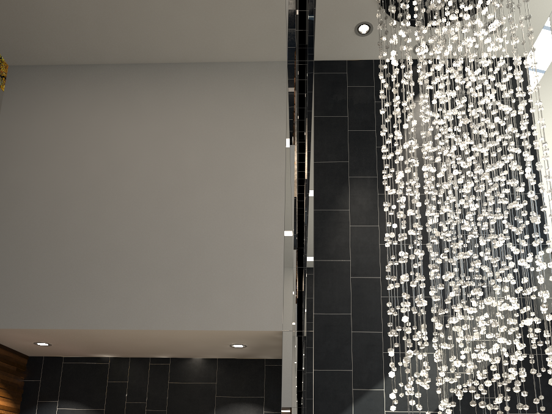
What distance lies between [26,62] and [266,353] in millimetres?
4313

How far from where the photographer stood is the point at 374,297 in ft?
16.7

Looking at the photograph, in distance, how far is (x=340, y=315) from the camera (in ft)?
16.5

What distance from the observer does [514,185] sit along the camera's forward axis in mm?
4102

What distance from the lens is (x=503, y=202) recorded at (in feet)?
12.8

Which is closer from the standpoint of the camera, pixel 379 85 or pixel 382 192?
pixel 382 192

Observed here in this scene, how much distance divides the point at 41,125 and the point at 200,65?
74.5 inches

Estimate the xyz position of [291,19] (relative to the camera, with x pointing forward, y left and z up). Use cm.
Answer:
(598, -16, 185)

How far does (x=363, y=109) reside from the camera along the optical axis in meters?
6.12

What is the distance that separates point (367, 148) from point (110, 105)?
2.87 meters

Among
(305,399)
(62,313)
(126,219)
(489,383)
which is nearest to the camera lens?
(489,383)

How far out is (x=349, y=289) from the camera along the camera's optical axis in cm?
515

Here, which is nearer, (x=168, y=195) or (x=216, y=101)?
(x=168, y=195)

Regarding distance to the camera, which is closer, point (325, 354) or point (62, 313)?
point (325, 354)

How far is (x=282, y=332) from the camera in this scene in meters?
4.97

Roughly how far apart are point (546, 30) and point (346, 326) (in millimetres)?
3731

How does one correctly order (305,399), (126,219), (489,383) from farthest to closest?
(126,219) → (305,399) → (489,383)

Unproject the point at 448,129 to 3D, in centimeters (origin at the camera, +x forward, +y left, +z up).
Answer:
(459, -142, 61)

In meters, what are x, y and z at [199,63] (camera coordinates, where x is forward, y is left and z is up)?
(6.51, 0.86, 1.57)

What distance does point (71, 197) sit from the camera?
5.78 metres

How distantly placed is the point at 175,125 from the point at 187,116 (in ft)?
0.55

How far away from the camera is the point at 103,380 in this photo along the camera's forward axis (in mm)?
6080

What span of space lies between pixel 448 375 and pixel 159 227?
10.6 ft
